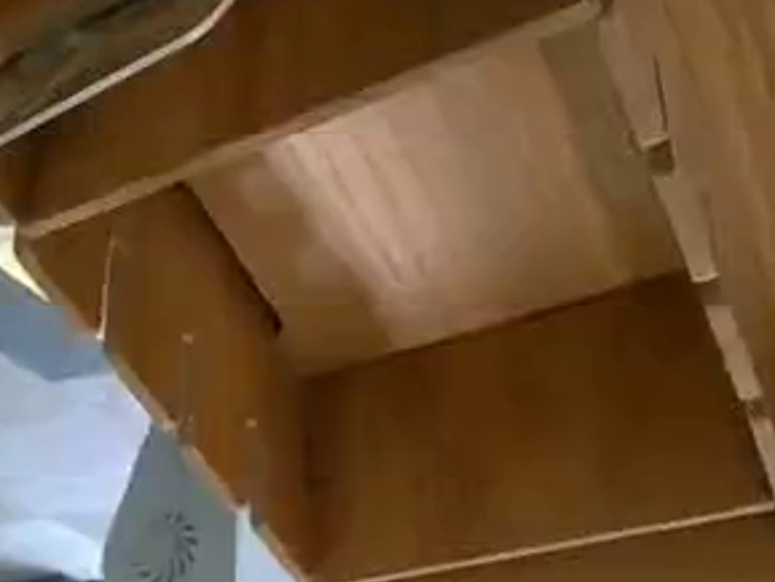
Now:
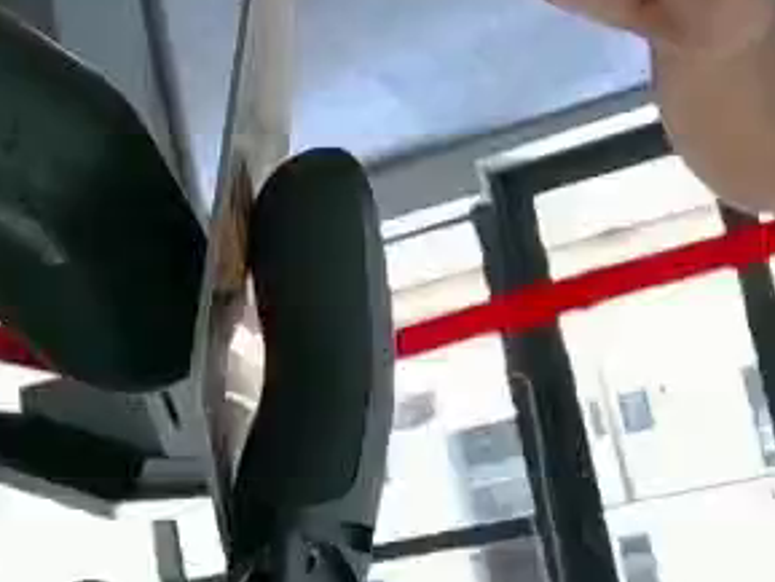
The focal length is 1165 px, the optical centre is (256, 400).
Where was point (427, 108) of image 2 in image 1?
hidden
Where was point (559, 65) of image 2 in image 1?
hidden
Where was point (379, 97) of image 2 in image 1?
hidden
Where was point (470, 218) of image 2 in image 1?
out of view
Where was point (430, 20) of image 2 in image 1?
hidden
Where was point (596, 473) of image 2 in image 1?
out of view
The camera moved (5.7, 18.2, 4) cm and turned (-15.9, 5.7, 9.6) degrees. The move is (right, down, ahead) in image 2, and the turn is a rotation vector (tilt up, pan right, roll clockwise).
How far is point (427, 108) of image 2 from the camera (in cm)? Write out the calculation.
Same point in image 1: hidden, so can't triangulate
Depth ≈ 318.2 cm
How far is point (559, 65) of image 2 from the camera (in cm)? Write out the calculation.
Same point in image 1: hidden, so can't triangulate
Depth ≈ 306.6 cm
